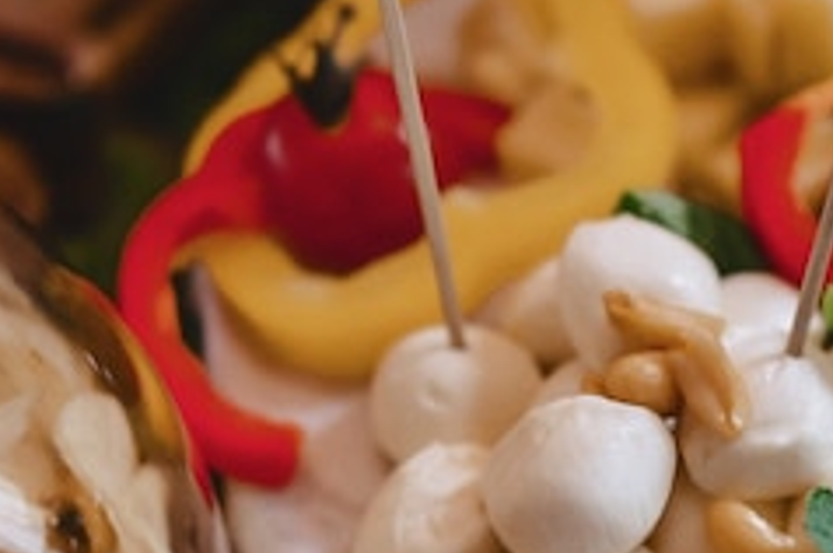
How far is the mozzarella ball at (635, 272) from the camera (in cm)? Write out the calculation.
Edges: (564, 327), (713, 263)
Actual size ≈ 2.1 cm
Size in pixels = √((713 − 564)² + (327 − 263)²) = 162 px
Focal length ≈ 2350 px
Distance = focal length × actual size / size in pixels = 2350 × 2.1 / 162 = 30.5 cm
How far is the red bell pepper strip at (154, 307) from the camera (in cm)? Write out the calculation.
Edges: (232, 122), (262, 488)
Actual size ≈ 5.2 cm
Size in pixels = √((262 − 232)² + (488 − 122)²) = 367 px
Distance = focal length × actual size / size in pixels = 2350 × 5.2 / 367 = 33.3 cm
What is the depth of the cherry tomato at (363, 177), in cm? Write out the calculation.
Edges: (277, 103), (486, 174)
Actual size ≈ 3.2 cm
Size in pixels = √((486 − 277)² + (174 − 103)²) = 221 px
Distance = focal length × actual size / size in pixels = 2350 × 3.2 / 221 = 34.0 cm
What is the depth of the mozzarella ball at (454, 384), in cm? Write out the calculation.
Edges: (369, 387), (541, 387)
Actual size ≈ 2.3 cm
Size in pixels = 541 − 369 = 172 px
Distance = focal length × actual size / size in pixels = 2350 × 2.3 / 172 = 31.4 cm
